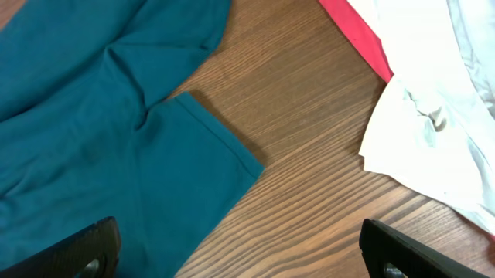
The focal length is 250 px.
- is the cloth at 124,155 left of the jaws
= Yes
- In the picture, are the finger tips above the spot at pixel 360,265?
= Yes
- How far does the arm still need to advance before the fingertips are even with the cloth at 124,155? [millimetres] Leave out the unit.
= 236
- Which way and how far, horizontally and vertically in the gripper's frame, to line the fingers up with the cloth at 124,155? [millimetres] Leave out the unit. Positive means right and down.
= [-170, 96]
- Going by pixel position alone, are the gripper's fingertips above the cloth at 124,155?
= No
